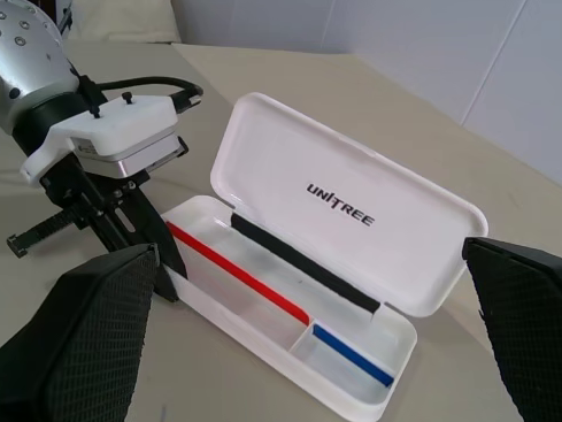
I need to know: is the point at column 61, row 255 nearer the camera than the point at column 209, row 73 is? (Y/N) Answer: Y
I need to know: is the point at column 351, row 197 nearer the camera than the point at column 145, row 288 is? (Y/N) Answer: N
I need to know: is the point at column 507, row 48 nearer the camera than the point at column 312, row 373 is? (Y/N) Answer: N
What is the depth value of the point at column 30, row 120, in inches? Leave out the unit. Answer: 10.2
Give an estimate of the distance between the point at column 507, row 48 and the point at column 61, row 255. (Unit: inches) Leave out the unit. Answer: 29.8
